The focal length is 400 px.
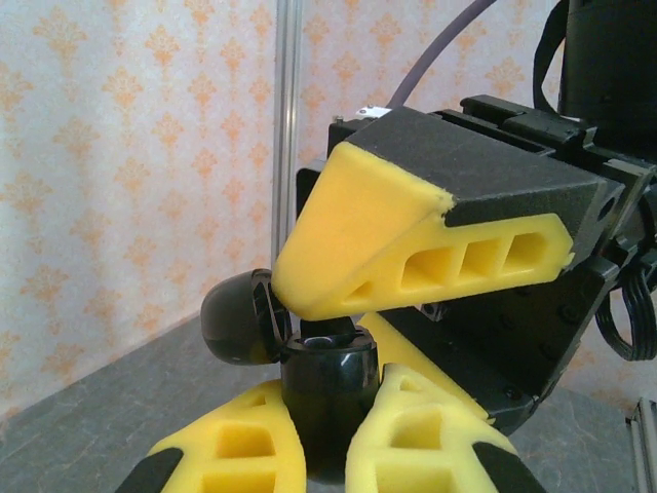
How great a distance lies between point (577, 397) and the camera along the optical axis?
2.093 feet

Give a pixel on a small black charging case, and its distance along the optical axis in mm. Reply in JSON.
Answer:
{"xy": [329, 394], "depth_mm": 74}

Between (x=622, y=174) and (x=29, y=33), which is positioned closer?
(x=622, y=174)

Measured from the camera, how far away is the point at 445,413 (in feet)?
0.222

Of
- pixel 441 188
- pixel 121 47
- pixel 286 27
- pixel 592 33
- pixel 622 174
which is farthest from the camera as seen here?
pixel 286 27

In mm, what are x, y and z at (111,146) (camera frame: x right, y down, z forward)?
(-301, -143, 568)

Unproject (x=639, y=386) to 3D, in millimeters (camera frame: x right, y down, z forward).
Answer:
(510, 225, 647)

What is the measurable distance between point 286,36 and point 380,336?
2.531 ft

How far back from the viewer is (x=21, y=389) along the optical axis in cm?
54.3

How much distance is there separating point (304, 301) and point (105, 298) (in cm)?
63.5

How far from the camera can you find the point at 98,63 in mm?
524

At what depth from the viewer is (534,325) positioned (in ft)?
0.422

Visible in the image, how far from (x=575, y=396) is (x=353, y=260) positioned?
728 millimetres

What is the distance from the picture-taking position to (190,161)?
68.9 cm

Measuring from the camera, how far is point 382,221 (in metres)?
0.078

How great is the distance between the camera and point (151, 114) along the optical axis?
606 mm

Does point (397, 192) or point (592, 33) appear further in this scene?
point (592, 33)
